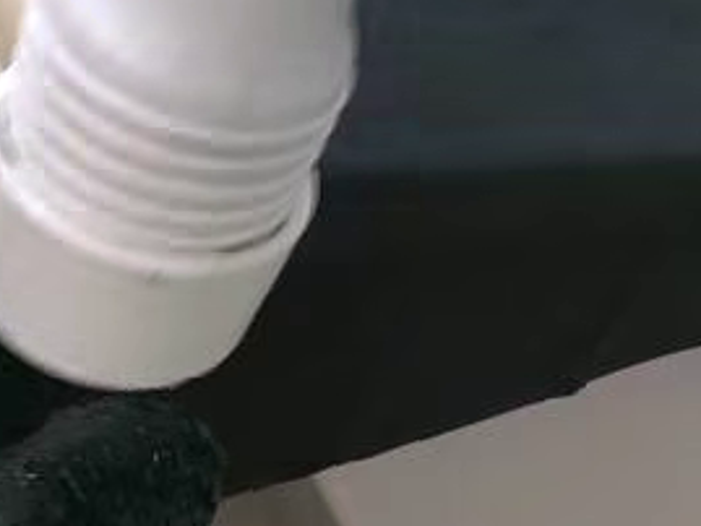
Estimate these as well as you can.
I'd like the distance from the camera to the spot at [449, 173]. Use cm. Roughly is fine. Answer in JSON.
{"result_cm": 29}

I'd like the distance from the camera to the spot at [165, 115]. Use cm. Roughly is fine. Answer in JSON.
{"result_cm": 17}

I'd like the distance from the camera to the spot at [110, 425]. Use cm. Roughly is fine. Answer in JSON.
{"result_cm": 9}

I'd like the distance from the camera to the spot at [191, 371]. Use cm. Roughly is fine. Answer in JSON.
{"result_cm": 21}

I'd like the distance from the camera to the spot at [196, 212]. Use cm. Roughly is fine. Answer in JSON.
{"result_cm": 19}

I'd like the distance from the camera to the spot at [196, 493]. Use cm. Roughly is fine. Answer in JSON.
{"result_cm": 10}

